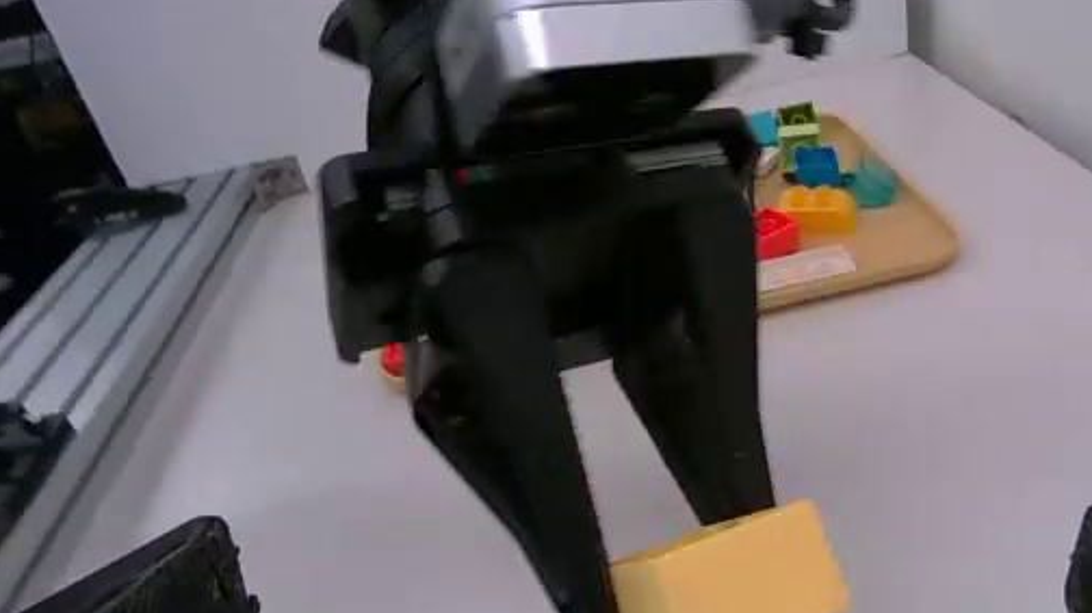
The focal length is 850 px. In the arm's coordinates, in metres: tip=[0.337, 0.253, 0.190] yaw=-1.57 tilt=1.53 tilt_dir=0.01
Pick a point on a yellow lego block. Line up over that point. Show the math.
Yellow lego block: at (733, 590)
Where the gripper would land: below the image
Error right in the image ≈ 0.007 m
Error up in the image ≈ 0.029 m
Image right, in the arm's axes = (cos(yaw), sin(yaw)) = (cos(-1.57), sin(-1.57)) = (0.001, -1.000)
Image up, in the arm's axes = (-sin(yaw), cos(yaw)) = (1.000, 0.001)
Move = error right · image right + error up · image up = 0.007 · (0.001, -1.000) + 0.029 · (1.000, 0.001) = (0.029, -0.007) m
Target = tip + move = (0.337, 0.253) + (0.029, -0.007) = (0.366, 0.246) m
Distance to move = √(0.029² + (-0.007)²) = 0.030 m
Lined up already (within 0.02 m)? 0.030 ≥ 0.02, so no
